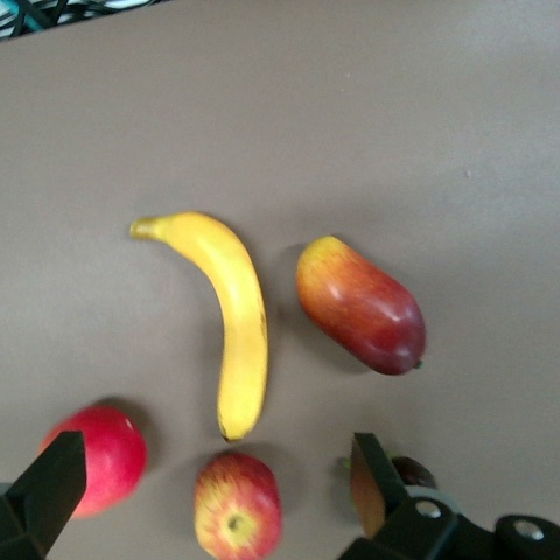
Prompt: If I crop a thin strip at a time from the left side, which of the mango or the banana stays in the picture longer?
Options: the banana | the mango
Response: the mango

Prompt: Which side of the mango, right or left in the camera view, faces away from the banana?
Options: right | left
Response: right

